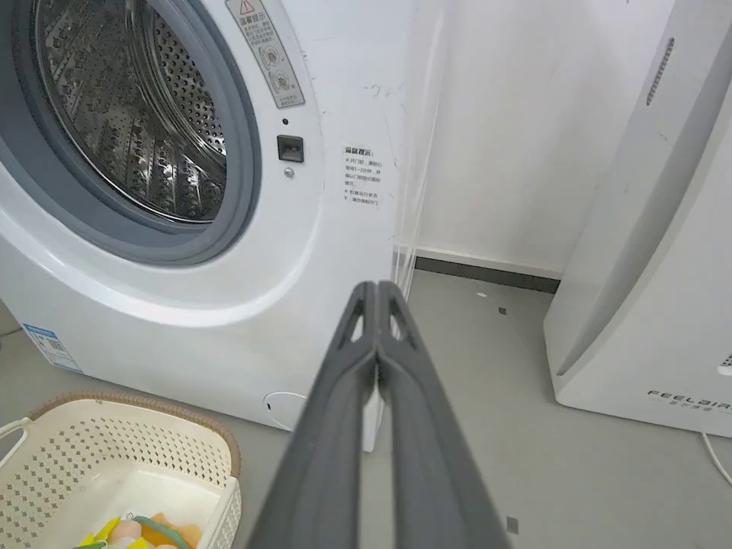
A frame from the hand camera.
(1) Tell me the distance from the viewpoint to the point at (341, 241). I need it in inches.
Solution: The point at (341, 241) sits about 13.5 inches away.
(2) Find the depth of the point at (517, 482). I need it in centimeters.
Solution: Estimated at 57.8 centimeters.
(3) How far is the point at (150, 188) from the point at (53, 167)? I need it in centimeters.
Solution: They're about 11.8 centimeters apart.
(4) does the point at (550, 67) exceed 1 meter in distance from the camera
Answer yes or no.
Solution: no
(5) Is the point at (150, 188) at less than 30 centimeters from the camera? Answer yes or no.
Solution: no
